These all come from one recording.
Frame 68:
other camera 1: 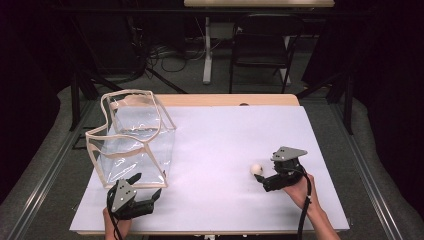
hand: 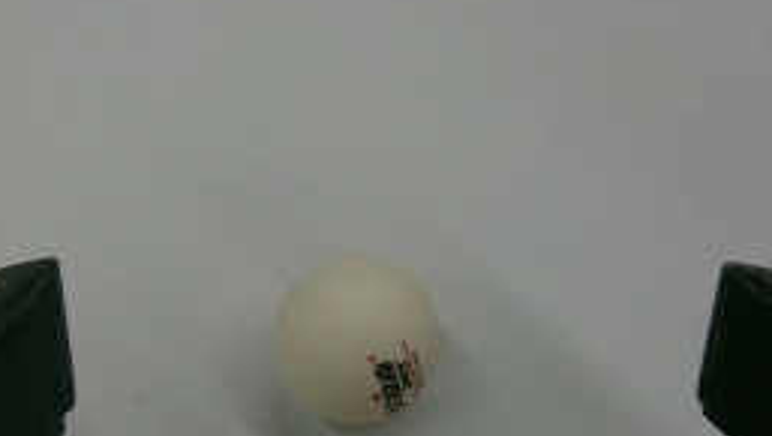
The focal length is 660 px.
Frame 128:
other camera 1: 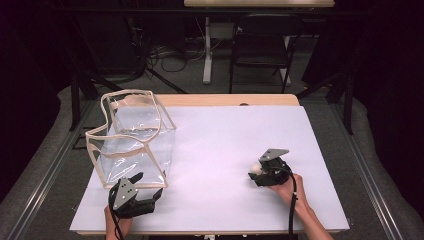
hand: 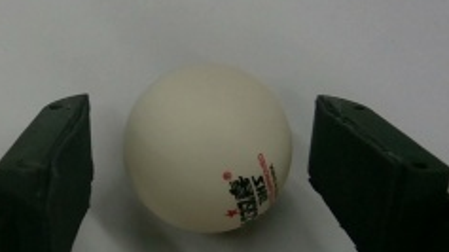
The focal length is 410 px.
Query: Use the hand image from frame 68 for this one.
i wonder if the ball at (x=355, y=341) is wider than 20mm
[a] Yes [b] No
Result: [a]
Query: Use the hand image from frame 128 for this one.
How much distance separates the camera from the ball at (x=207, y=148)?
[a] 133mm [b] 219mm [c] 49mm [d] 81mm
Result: [d]
